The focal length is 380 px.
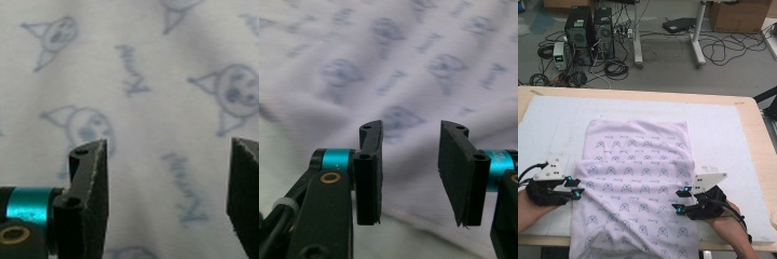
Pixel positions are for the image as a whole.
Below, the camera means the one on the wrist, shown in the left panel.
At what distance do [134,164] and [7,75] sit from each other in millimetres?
83

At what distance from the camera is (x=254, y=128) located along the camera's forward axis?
0.167 meters

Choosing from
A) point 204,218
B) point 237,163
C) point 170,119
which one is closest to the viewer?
point 237,163

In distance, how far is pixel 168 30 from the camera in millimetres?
194

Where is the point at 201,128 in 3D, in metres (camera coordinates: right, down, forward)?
(0.032, 0.000, 0.168)

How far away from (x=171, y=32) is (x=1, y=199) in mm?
137

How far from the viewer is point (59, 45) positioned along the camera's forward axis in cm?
19.6

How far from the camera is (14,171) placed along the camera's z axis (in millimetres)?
168

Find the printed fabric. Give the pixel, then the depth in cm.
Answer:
[249, 80], 17.4 cm

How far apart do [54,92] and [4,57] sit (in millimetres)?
39

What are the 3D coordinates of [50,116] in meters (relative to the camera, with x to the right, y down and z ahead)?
(-0.037, -0.006, 0.176)

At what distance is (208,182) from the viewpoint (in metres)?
0.156

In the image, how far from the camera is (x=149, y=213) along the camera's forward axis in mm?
154

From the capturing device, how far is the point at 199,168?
160 millimetres

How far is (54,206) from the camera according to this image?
74 millimetres

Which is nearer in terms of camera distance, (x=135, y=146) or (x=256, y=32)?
(x=135, y=146)

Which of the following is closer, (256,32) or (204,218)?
(204,218)

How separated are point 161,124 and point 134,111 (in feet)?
0.048
